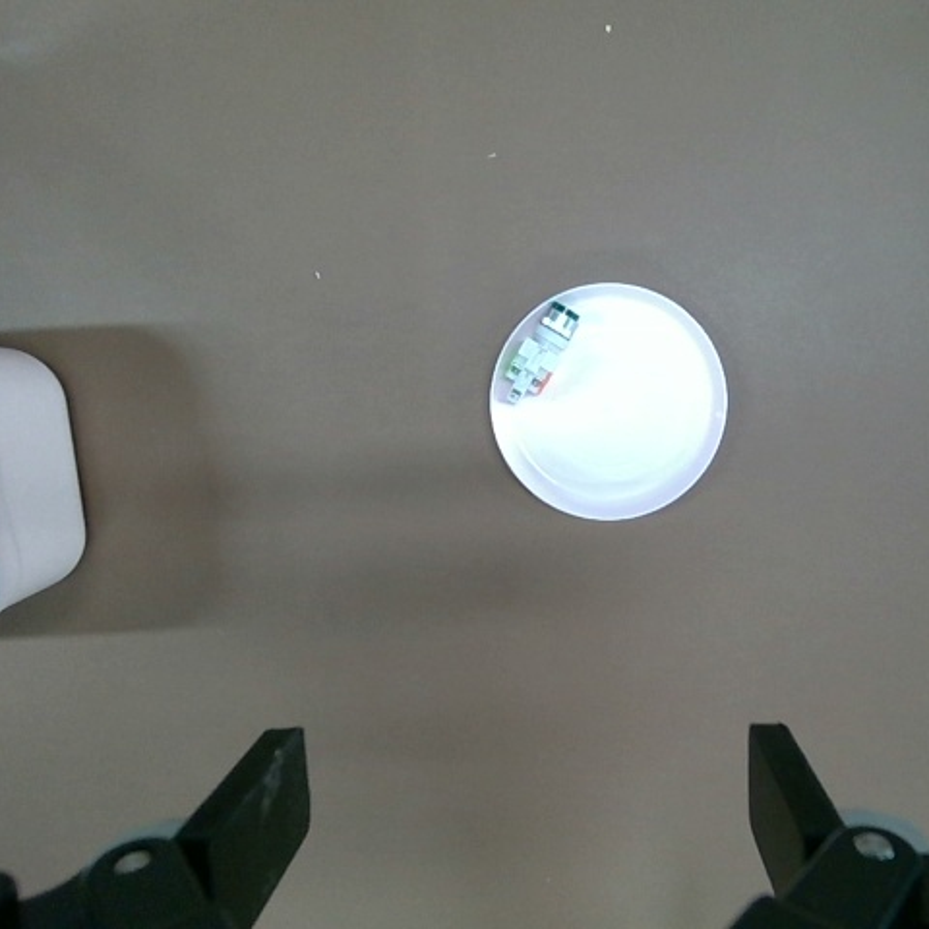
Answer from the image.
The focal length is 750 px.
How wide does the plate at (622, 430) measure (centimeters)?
18.4 cm
